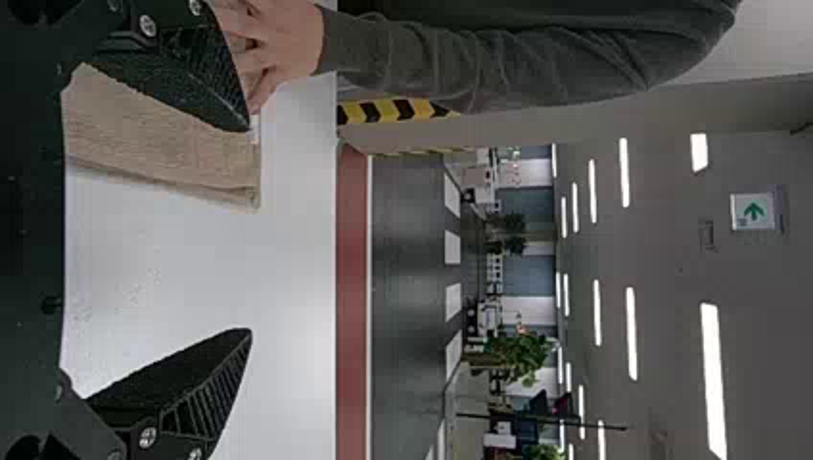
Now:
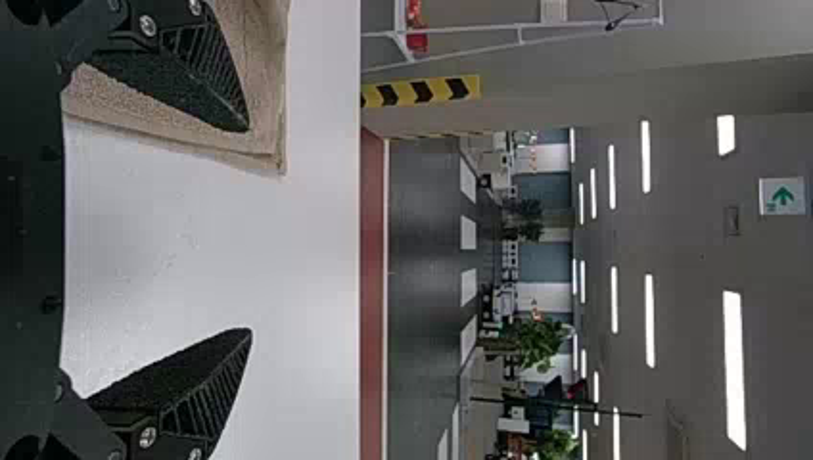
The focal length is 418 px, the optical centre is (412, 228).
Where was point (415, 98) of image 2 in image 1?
[397, 116]
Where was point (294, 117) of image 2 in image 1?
[270, 149]
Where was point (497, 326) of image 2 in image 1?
[482, 341]
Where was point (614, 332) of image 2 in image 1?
[597, 345]
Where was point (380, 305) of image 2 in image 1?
[364, 322]
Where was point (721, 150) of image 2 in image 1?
[695, 167]
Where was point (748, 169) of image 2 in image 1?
[721, 185]
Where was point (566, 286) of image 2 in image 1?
[550, 300]
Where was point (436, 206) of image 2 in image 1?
[420, 221]
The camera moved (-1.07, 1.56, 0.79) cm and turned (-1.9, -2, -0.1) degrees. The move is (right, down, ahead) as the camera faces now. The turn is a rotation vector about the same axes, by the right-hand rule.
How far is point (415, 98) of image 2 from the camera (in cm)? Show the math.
In image 1: (397, 116)
Lens distortion: small
With the camera's turn undone = (397, 116) rotated by (1.9, 2, 0.1) degrees = (412, 101)
Disparity in x = 412 - 415 = -3 px, too small to triangulate
Depth ≈ 224.3 cm
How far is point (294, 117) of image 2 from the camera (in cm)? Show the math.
In image 1: (270, 149)
Lens distortion: small
With the camera's turn undone = (270, 149) rotated by (1.9, 2, 0.1) degrees = (285, 135)
Disparity in y = 135 - 117 = 18 px
Pixels from centre = 135 - 228 = -93 px
Depth = (focal length * move down - pixels from centre * move ahead) / disparity = (418 * 1.56 - (-93) * 0.79) / 18 = (652.08 - (-73.47)) / 18 = 725.55 / 18 = 40.3 cm
